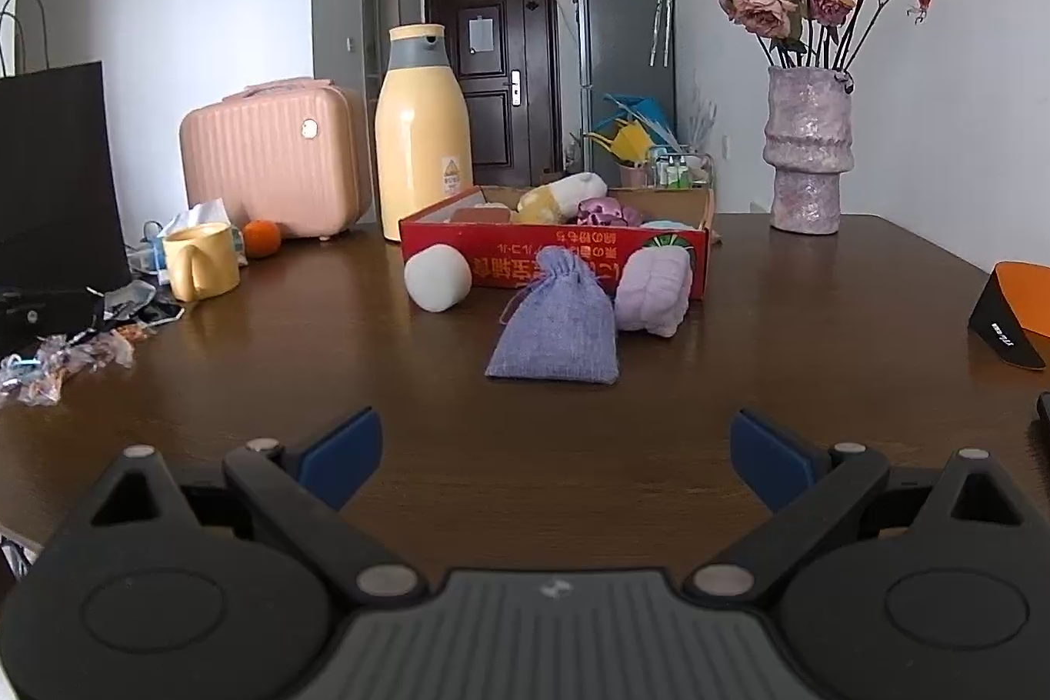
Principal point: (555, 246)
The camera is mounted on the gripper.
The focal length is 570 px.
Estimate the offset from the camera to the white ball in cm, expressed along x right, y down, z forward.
(-11.3, 0.5, 52.6)
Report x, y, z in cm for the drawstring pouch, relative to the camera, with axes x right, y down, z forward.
(-0.2, 3.4, 42.6)
